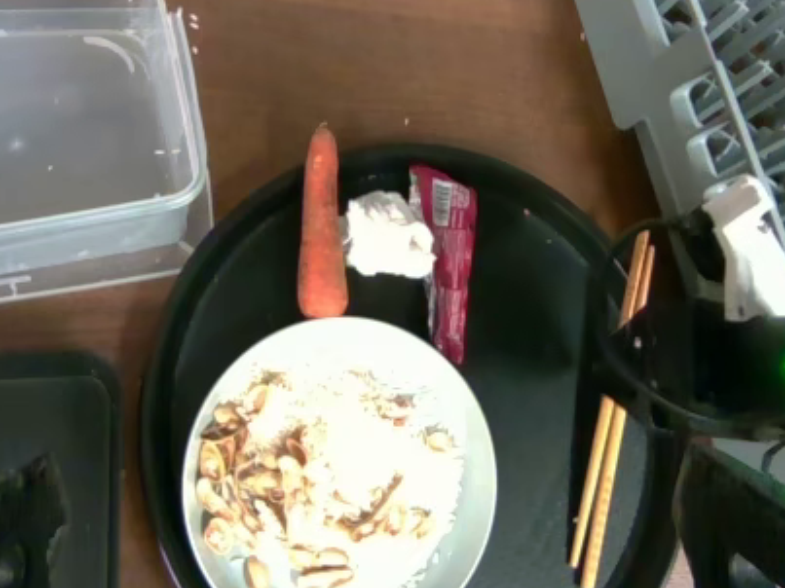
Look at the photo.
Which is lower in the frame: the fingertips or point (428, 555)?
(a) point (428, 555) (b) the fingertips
(a)

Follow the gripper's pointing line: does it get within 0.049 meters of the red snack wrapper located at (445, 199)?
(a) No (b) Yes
(a)

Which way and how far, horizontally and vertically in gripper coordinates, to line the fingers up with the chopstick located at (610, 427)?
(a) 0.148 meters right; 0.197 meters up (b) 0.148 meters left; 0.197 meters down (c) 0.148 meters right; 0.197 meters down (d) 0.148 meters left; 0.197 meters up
(c)

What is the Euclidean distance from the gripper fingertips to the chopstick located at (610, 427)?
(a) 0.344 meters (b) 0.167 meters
(a)

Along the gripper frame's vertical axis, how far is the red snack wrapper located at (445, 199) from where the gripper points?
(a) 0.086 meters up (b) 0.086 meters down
(b)

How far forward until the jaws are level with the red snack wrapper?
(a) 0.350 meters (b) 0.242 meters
(a)

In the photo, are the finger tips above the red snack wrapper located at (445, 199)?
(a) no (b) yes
(a)

